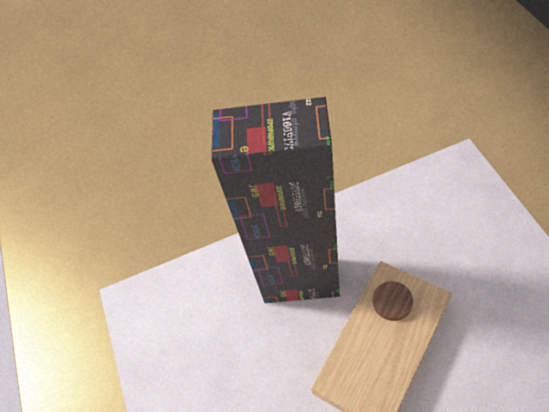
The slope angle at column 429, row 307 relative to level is 0°.
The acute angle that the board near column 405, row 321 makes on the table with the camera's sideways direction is 59°.
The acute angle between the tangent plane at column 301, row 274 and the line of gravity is 0°.
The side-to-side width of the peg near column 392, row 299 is 3 cm.
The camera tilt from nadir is 33°.
